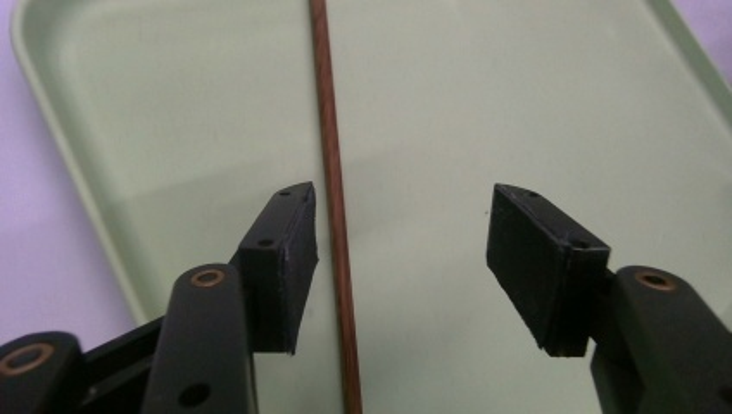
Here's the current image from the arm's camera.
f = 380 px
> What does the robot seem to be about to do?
Pick up the thin brown stick
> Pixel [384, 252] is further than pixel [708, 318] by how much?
8.6cm, approximately.
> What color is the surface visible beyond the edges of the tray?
Light purple
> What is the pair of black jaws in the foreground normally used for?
They are used for gripping and holding objects.
